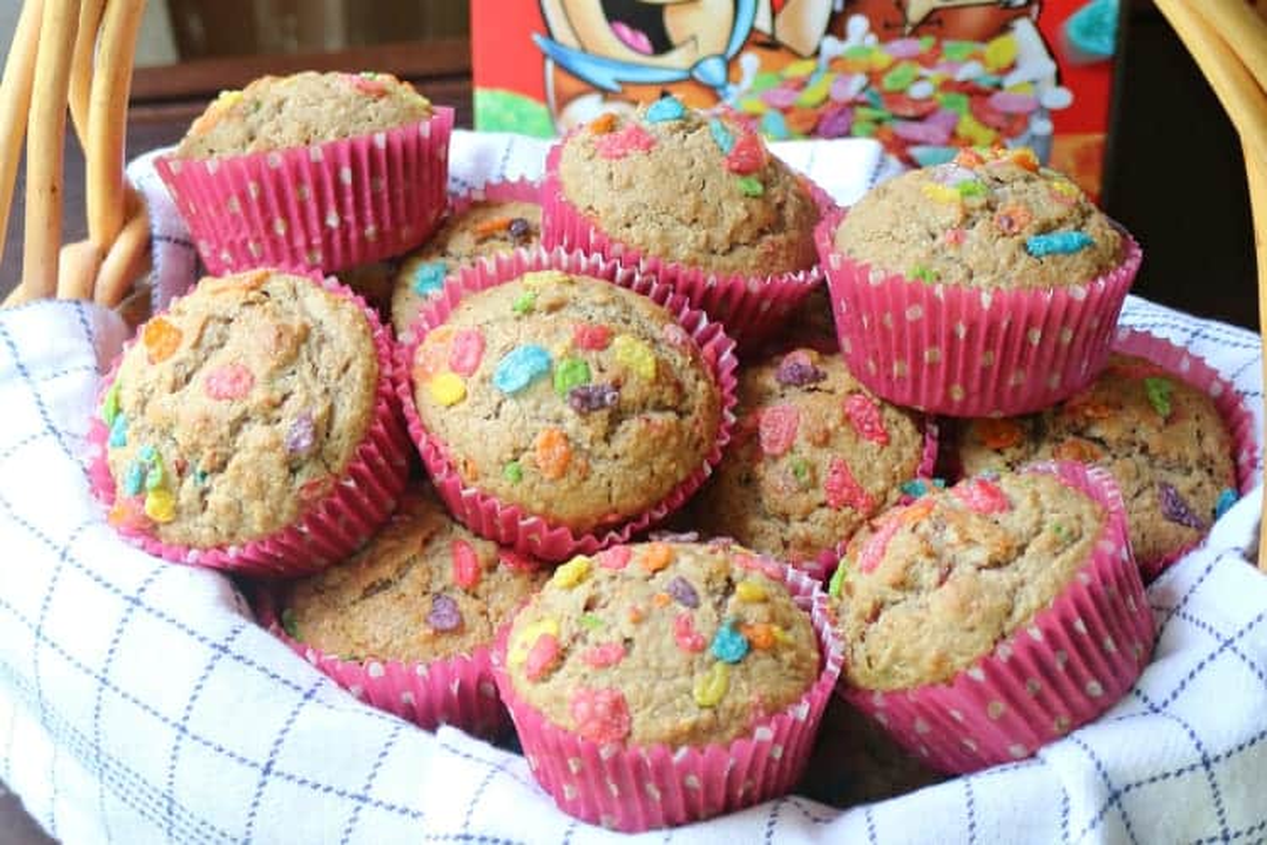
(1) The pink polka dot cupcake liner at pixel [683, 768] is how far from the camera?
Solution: 0.410 metres
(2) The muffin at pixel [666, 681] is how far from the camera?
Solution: 0.420 metres
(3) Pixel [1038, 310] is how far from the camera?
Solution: 0.478 metres
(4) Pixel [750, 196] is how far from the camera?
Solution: 0.527 metres
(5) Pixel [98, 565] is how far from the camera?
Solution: 0.464 metres
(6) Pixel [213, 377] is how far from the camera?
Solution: 0.478 metres
